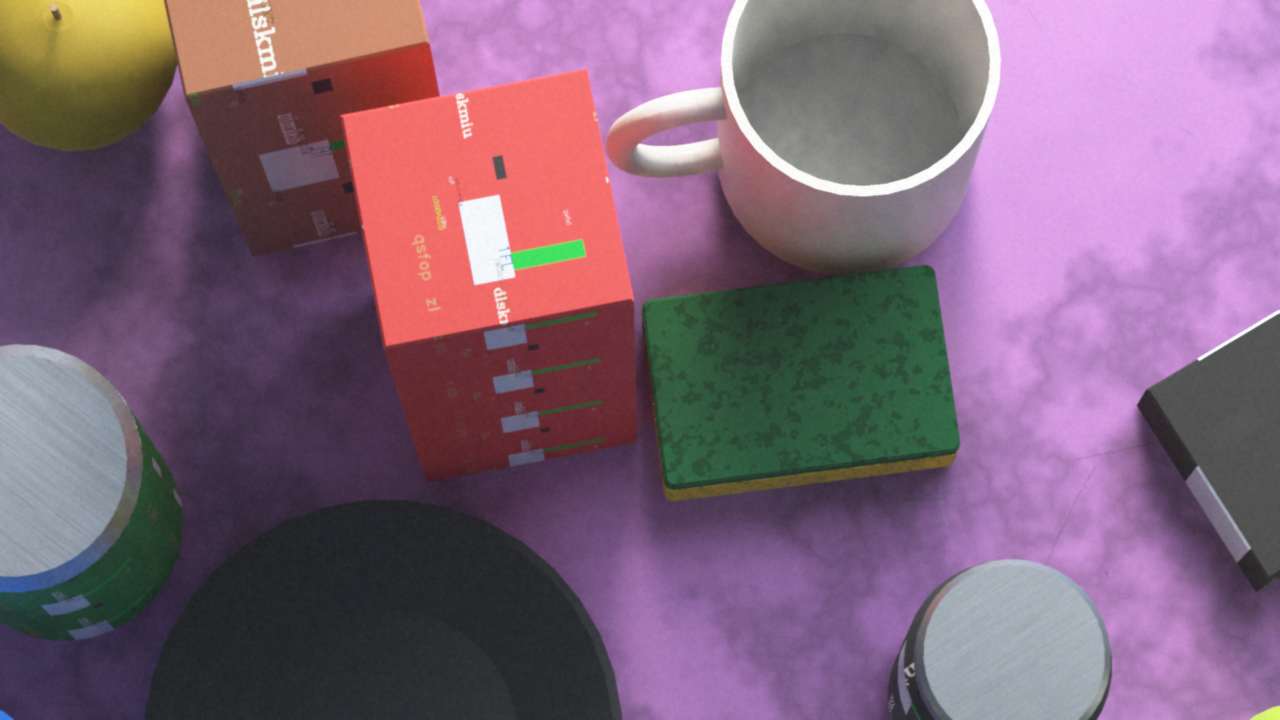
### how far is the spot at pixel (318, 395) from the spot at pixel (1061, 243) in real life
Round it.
It comes to 25 centimetres.

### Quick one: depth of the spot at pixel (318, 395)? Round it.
Roughly 126 centimetres from the viewpoint.

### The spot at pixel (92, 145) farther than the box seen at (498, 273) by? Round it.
The spot at pixel (92, 145) sits 19 centimetres further back.

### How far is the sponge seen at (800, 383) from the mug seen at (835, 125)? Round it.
Approximately 9 centimetres.

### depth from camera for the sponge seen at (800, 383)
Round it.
Its depth is about 123 centimetres.

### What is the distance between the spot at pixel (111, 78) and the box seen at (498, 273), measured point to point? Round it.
The distance is about 22 centimetres.

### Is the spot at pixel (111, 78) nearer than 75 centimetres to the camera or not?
No.

